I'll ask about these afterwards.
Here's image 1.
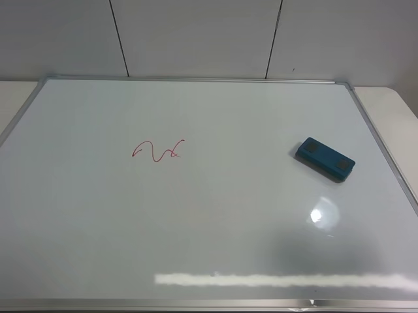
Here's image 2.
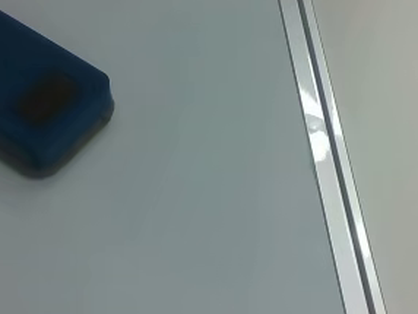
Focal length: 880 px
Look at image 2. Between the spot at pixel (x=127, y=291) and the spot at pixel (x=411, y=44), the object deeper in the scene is the spot at pixel (x=411, y=44).
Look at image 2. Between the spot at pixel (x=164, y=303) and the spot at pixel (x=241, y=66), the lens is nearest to the spot at pixel (x=164, y=303).
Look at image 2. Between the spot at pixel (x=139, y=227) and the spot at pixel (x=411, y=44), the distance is 17.7 centimeters.
